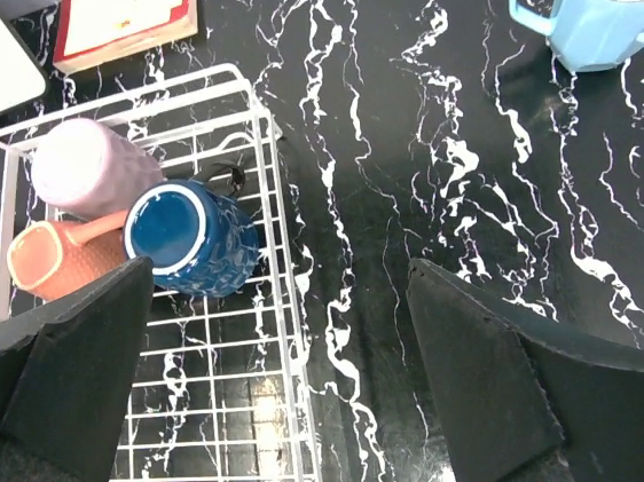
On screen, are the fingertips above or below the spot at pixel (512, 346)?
Above
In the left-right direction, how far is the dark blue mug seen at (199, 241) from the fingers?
2.3 inches to the left
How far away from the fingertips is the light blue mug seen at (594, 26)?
Approx. 13.4 inches
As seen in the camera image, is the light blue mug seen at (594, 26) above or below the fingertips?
Above
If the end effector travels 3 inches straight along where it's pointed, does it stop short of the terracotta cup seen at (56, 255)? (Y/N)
Y
